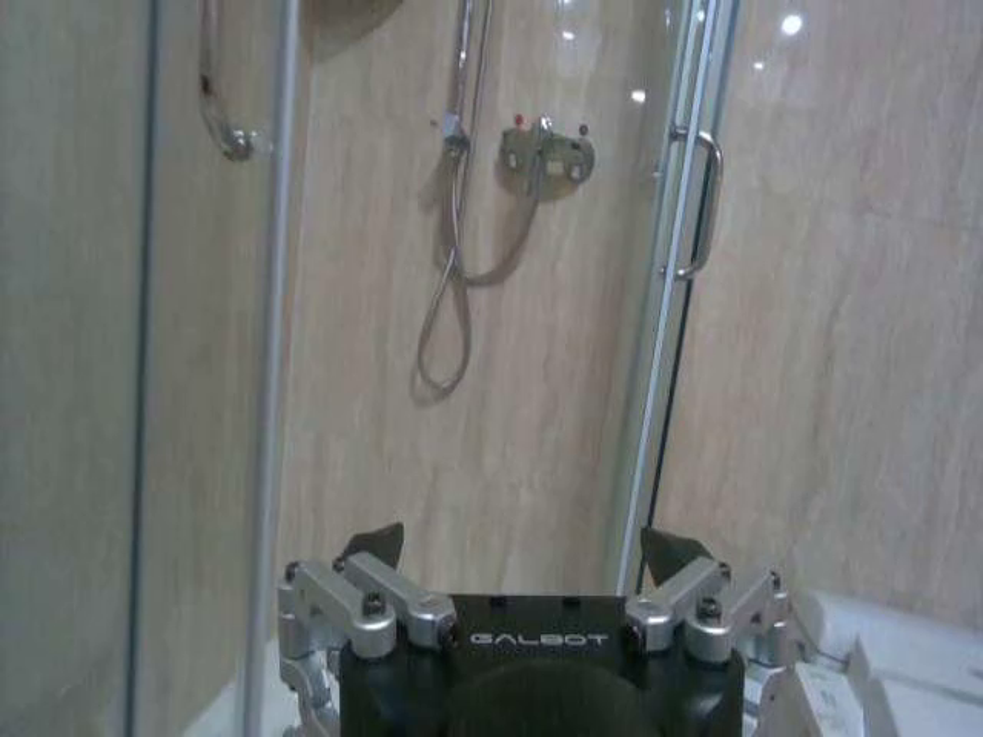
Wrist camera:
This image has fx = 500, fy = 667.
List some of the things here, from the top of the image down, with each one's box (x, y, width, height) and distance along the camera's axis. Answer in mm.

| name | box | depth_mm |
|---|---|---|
| metal door handle | [198, 0, 57, 161] | 413 |
| glass shower door | [607, 0, 132, 594] | 713 |
| metal shower hose | [416, 0, 129, 399] | 1134 |
| metal door handle | [670, 126, 53, 155] | 744 |

